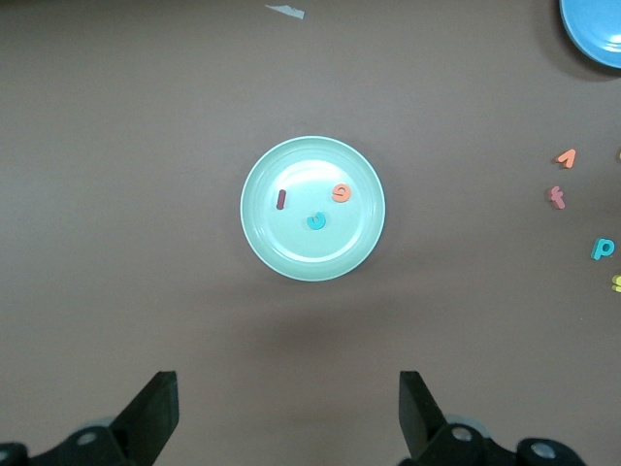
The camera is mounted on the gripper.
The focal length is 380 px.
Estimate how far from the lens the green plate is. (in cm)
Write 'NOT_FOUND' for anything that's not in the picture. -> 53.5
